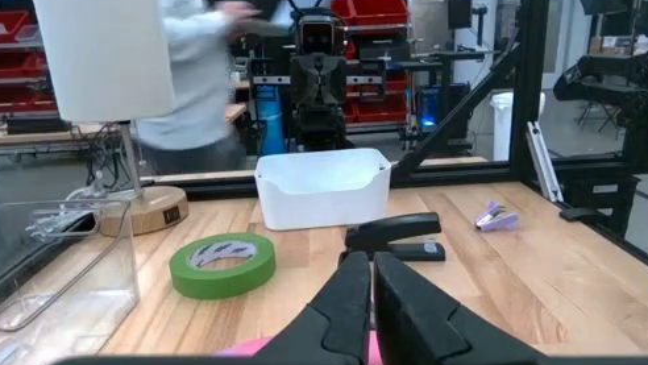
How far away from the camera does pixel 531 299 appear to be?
415mm

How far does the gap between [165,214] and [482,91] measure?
55.4 cm

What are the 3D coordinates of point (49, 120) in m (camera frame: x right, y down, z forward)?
(-1.333, -0.299, 2.098)

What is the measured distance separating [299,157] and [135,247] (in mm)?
281

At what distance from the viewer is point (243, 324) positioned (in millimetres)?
404

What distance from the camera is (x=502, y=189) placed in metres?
0.732

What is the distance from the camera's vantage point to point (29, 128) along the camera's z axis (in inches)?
81.46

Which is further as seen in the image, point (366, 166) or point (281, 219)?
point (366, 166)

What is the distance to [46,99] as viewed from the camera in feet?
14.679

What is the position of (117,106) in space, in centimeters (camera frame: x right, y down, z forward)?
(-27.6, -10.2, 57.9)

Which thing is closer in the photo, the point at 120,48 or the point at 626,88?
the point at 120,48

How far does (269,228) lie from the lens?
0.624m

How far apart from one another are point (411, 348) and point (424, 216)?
0.466 meters

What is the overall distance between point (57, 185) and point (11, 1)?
2.468 meters

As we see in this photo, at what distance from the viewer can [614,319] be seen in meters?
0.378

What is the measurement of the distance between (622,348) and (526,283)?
11.2 centimetres

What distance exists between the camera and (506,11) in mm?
4159

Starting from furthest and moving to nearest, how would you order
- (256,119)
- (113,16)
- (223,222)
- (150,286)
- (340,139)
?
(256,119)
(340,139)
(223,222)
(113,16)
(150,286)

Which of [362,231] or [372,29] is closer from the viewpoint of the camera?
[362,231]

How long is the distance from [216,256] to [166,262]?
91 mm

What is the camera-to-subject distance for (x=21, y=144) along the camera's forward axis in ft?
6.603

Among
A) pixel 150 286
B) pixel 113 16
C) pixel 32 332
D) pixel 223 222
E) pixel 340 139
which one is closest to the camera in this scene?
pixel 32 332

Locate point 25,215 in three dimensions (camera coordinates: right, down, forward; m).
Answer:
(-0.411, 0.046, 0.590)
